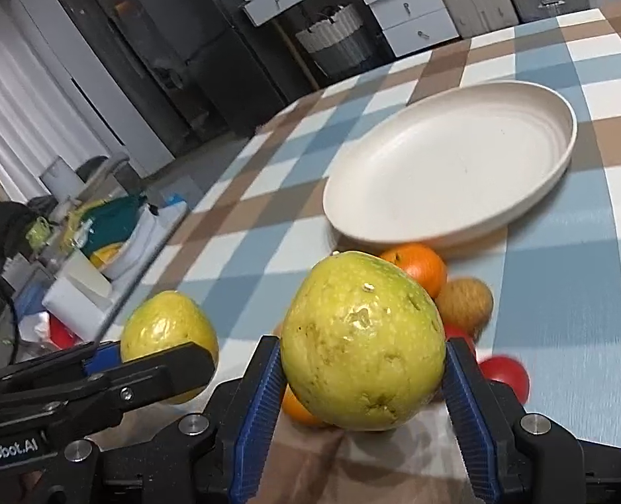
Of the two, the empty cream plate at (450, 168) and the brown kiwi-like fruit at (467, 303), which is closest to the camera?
the brown kiwi-like fruit
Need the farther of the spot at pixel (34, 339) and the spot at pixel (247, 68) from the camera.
the spot at pixel (247, 68)
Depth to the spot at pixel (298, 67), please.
approx. 2.465 meters
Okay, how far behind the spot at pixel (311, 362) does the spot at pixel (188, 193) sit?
approx. 2.669 meters
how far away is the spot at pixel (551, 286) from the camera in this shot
approx. 0.177 meters
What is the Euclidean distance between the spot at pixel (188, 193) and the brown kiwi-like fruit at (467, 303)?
approx. 2.791 meters
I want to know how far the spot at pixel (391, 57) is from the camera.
approx. 2.100 meters
